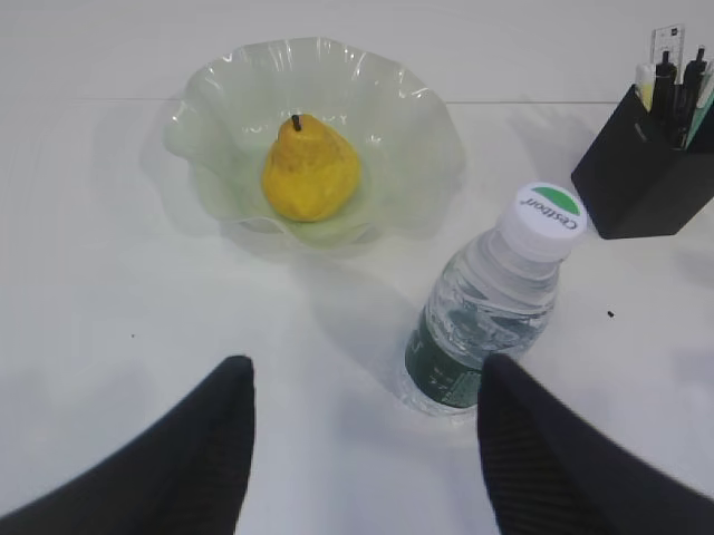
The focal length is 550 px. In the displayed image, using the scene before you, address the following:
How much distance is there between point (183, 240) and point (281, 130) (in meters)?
0.111

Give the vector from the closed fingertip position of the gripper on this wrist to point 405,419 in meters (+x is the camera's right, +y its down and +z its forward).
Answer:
(0.028, 0.072, 0.227)

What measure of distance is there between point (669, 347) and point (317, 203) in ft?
0.919

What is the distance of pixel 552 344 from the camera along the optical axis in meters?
0.396

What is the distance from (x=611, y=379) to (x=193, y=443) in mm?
369

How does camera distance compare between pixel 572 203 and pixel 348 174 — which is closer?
pixel 572 203

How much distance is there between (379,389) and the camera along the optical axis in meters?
0.356

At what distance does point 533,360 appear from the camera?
1.266ft

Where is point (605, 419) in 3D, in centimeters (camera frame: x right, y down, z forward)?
(16.5, 11.3, 36.8)

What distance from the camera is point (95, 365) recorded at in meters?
0.339

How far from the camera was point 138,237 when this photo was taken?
0.396 m

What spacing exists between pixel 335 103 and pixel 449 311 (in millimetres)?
265

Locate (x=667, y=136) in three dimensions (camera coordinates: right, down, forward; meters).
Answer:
(0.246, -0.089, 0.440)

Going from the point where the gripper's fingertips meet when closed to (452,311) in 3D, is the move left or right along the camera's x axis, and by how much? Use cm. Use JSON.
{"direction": "right", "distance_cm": 4.4}

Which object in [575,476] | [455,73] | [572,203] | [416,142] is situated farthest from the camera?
[455,73]

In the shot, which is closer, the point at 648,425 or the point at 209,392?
the point at 209,392

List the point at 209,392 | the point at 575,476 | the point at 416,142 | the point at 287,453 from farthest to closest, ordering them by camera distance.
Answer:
1. the point at 416,142
2. the point at 287,453
3. the point at 209,392
4. the point at 575,476

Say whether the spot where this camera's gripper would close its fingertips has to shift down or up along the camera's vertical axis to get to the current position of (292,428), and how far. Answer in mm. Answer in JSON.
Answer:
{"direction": "down", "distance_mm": 73}

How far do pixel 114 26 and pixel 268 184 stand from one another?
27.2cm

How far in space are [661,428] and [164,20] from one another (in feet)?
1.799

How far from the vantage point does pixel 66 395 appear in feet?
1.071

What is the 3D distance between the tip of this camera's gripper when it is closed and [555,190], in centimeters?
15.1

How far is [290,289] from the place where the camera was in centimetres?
39.0

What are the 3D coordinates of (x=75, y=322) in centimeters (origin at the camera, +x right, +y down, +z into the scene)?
(-18.0, 4.7, 35.3)

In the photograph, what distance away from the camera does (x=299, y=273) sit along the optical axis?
39.8 centimetres

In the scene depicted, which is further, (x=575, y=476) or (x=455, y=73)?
(x=455, y=73)

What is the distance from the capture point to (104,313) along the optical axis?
0.359 metres
